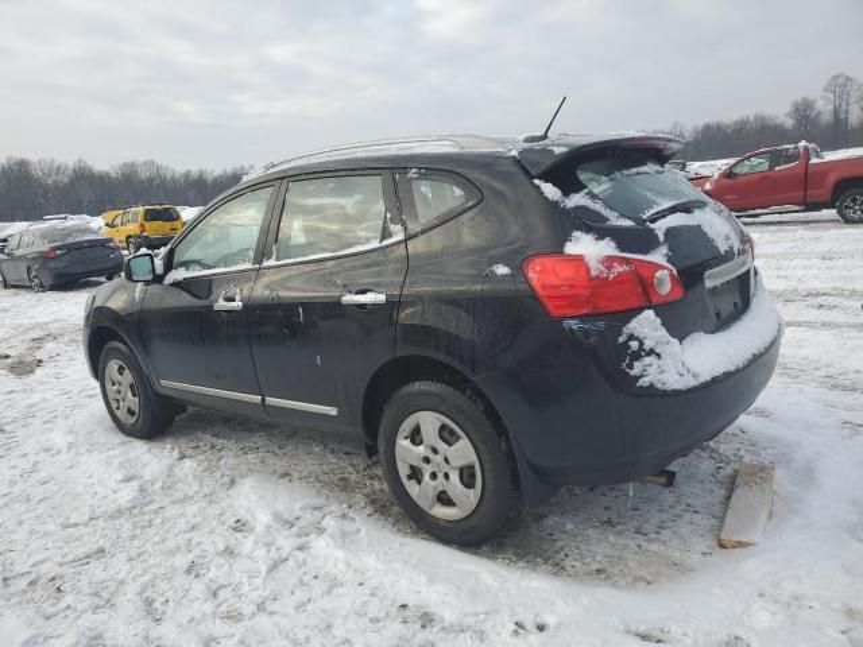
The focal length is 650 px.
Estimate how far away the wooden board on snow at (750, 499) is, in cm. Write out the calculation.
Edge pixels: (761, 462), (736, 548)
True size ~ 39.9 cm
Size in the image = sqrt((761 - 736)**2 + (548 - 462)**2) = 90 px
Distance from the camera = focal length * true size / size in the image = 650 * 39.9 / 90 = 288.2 cm
